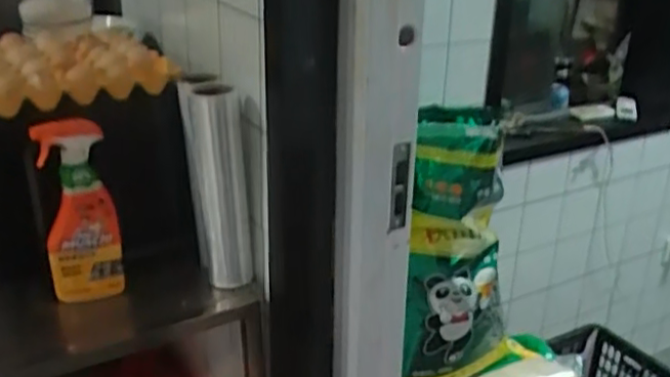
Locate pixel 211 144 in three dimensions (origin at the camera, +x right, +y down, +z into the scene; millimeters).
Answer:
(-143, -51, 814)

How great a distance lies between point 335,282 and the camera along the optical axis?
0.981 meters

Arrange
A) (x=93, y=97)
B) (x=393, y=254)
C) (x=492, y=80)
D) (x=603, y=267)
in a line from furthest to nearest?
(x=603, y=267) > (x=492, y=80) > (x=393, y=254) > (x=93, y=97)

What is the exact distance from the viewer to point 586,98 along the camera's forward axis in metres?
1.825

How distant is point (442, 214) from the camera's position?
1.187 m

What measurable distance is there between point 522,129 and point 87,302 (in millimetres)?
967

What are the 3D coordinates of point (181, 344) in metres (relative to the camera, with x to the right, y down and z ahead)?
(-0.267, 0.273, 1.225)

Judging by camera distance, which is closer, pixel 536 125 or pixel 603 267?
pixel 536 125

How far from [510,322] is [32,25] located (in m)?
1.285

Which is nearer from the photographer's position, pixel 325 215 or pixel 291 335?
pixel 325 215

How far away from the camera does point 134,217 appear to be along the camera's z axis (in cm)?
92.4

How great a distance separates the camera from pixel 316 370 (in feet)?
3.599

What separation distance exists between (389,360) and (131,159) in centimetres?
48.3

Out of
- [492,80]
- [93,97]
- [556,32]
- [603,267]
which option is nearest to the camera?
[93,97]

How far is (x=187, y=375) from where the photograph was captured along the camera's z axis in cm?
126.3

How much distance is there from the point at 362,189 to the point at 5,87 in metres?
0.432

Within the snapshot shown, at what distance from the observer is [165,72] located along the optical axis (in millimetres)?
778

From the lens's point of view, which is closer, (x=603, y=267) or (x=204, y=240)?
(x=204, y=240)

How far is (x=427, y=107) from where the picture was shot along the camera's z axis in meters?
1.158

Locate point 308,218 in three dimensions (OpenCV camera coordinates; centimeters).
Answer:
(-3.6, 4.2, 96.9)

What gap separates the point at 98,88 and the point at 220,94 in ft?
0.465

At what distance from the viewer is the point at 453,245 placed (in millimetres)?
1226
